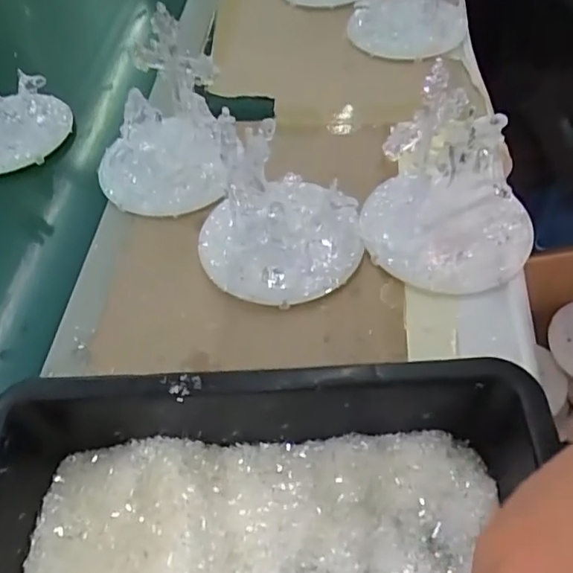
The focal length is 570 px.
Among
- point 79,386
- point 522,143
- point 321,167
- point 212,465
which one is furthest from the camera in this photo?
point 522,143

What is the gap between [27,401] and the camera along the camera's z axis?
0.286 meters

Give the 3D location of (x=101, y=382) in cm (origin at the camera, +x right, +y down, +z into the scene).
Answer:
(-9.3, 4.9, 28.5)

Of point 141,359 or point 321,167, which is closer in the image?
point 141,359

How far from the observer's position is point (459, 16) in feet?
1.986

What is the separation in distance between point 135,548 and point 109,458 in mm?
50

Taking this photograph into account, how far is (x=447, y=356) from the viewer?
39.5 centimetres

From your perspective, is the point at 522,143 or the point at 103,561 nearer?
the point at 103,561

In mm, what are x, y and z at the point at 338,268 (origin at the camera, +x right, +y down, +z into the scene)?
(39, -14, 428)

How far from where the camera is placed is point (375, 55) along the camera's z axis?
0.596 m

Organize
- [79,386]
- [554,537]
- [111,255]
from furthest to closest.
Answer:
[111,255] > [79,386] > [554,537]

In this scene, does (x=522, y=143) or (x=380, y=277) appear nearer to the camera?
(x=380, y=277)

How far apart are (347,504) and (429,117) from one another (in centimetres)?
26.1

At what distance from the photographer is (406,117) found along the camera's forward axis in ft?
1.793

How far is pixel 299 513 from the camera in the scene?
11.80 inches

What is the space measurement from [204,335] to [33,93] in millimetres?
345

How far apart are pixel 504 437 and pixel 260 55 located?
82.8cm

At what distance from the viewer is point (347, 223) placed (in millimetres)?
452

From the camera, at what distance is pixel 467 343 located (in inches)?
15.85

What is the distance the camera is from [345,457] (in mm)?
316

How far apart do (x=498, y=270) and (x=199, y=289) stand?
224 millimetres

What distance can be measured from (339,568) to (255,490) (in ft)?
0.195

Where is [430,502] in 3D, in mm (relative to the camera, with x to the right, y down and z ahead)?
(79, 119, 312)
